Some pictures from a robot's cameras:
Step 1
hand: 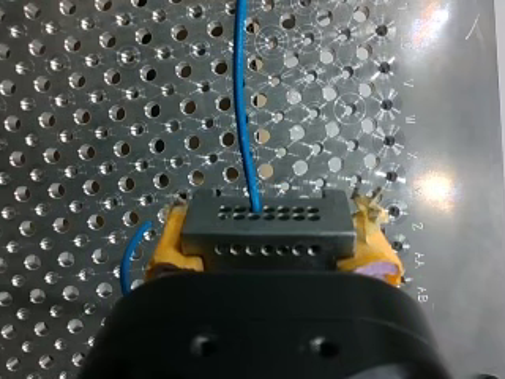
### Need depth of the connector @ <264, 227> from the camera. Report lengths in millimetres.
117 mm

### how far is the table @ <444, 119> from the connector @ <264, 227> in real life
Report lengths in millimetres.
184 mm

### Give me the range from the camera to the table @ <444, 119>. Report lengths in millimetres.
262 mm

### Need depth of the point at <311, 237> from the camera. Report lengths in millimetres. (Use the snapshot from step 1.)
115 mm

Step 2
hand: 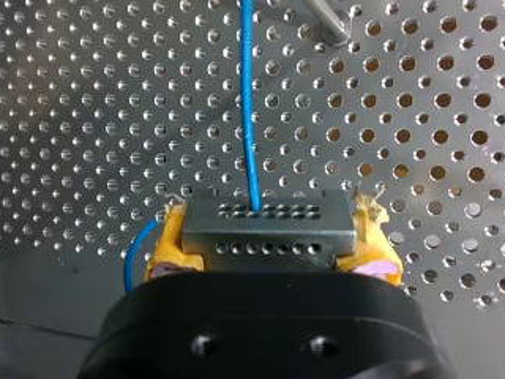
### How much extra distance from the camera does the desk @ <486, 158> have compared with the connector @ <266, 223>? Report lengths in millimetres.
136 mm

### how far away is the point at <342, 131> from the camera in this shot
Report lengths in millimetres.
281 mm

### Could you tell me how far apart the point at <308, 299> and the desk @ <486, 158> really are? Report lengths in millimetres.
212 mm

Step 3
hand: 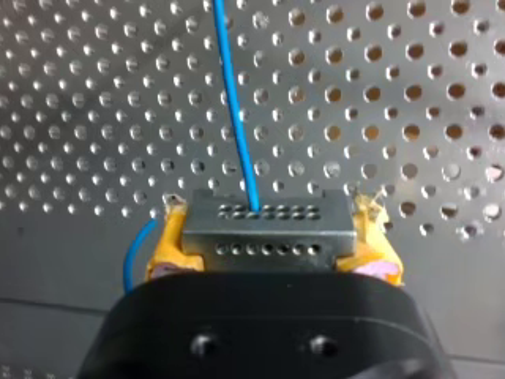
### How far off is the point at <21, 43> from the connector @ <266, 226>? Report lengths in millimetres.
264 mm

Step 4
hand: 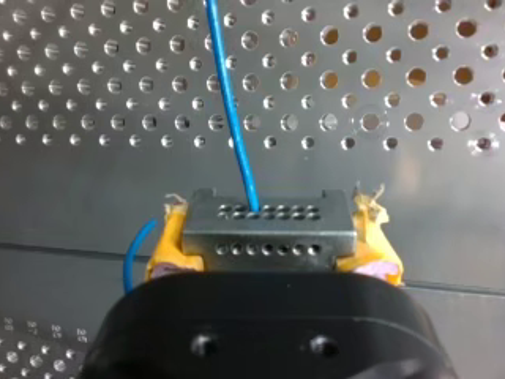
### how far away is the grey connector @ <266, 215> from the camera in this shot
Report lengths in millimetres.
122 mm

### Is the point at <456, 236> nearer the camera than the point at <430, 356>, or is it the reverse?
The point at <430, 356>

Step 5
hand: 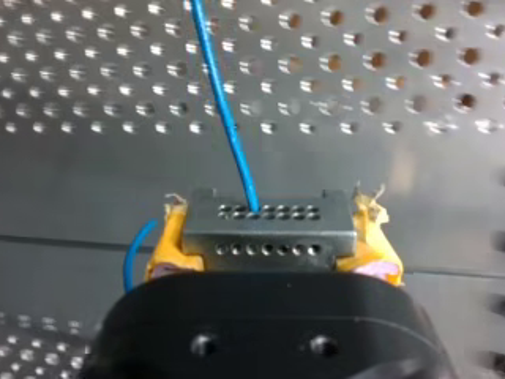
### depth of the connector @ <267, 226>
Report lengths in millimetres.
118 mm

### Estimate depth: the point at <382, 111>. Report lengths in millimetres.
220 mm

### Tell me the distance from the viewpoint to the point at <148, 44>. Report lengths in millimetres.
250 mm

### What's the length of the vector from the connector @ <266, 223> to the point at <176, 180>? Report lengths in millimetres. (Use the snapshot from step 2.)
215 mm

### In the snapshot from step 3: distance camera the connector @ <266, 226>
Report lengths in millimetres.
118 mm

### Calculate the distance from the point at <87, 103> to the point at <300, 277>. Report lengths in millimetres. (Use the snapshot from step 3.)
250 mm

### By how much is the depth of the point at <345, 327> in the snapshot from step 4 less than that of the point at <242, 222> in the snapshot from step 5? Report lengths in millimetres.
45 mm

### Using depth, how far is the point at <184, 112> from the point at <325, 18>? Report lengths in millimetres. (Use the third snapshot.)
97 mm

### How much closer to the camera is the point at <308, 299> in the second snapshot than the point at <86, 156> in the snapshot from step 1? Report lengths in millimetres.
193 mm

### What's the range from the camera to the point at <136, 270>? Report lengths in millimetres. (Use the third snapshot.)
305 mm

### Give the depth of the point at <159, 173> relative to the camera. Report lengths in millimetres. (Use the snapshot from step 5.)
263 mm

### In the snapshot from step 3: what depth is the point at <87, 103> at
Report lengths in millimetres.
299 mm

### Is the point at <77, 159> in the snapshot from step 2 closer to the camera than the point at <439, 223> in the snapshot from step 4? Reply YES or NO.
NO

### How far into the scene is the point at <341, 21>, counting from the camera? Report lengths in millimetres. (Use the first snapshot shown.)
260 mm

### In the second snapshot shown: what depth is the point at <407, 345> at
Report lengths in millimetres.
73 mm

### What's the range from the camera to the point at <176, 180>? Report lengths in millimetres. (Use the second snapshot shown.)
326 mm

